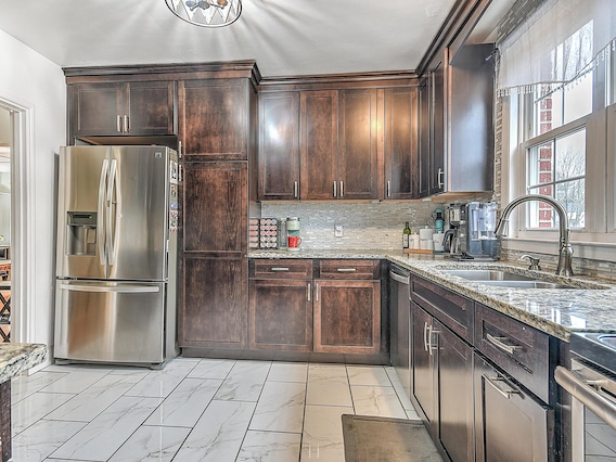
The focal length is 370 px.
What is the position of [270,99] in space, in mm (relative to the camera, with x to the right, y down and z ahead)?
(-346, -1203, 3322)

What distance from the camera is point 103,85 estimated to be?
3112 millimetres

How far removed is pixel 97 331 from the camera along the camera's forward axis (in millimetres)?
2838

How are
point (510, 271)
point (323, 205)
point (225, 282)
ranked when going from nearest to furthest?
point (510, 271), point (225, 282), point (323, 205)

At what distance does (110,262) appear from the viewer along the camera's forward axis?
2.81 m

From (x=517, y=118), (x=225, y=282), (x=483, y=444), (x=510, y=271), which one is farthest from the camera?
(x=225, y=282)

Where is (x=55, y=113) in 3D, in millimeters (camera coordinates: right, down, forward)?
(-2139, -997, 3005)

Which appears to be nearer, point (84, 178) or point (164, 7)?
point (164, 7)

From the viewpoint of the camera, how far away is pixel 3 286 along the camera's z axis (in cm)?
316

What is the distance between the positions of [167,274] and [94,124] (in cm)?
152

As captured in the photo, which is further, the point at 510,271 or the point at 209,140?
the point at 209,140

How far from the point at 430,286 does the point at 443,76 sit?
5.32 feet

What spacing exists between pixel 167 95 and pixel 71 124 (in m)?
0.91

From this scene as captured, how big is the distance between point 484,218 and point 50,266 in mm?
3331

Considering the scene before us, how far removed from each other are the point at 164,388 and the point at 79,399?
1.72 feet

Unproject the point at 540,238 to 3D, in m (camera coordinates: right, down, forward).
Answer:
(1.40, 0.04, 2.26)

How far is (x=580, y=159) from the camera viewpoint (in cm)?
198

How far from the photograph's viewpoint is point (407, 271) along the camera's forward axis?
2.40 metres

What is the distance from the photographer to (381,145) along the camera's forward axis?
3261mm

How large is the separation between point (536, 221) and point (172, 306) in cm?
272

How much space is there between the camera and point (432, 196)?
297 centimetres

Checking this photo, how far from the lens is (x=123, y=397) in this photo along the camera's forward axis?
2.37m
